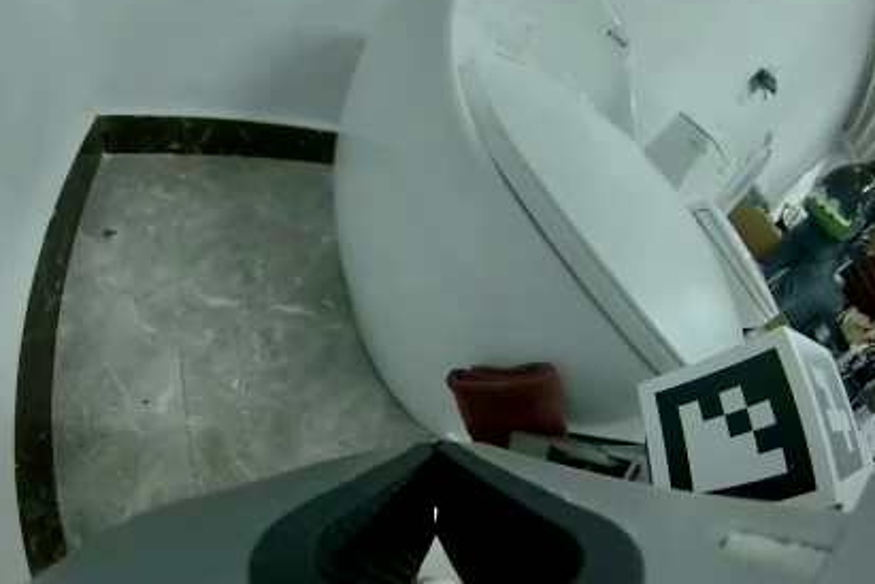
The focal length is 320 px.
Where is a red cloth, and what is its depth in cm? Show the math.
Position in the image: (499, 403)
Opposite edges: (459, 410), (563, 397)
Apparent span = sqrt((563 - 459)^2 + (410 - 397)^2) = 105 px
Physical span ≈ 7.4 cm
Distance from the camera = focal length * physical span / apparent span = 320 * 7.4 / 105 = 22.6 cm
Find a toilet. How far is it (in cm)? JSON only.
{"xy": [509, 226], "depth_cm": 21.8}
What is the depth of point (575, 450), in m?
0.154
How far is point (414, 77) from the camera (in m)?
0.277
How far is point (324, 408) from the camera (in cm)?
45.4
